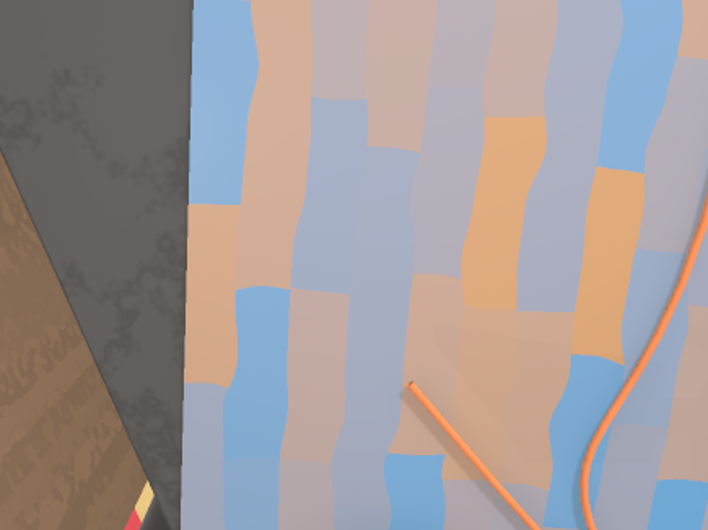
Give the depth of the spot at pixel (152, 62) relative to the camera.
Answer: 34 cm
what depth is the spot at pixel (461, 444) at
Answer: 38 cm
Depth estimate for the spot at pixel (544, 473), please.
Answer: 39 cm
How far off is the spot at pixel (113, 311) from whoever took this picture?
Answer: 36 cm
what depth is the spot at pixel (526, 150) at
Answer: 35 cm
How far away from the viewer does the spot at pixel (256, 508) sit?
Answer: 38 cm
